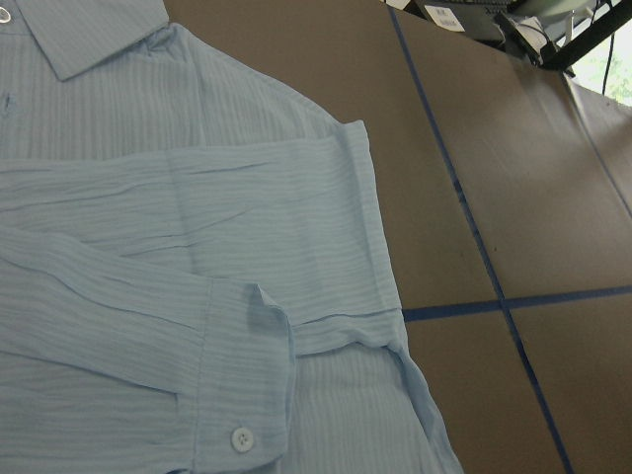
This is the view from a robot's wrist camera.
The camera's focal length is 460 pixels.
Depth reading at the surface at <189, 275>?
Somewhere near 27.7 cm.
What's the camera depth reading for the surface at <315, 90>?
Roughly 42.3 cm from the viewpoint.
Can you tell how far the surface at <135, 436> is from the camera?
22.2 cm, roughly.
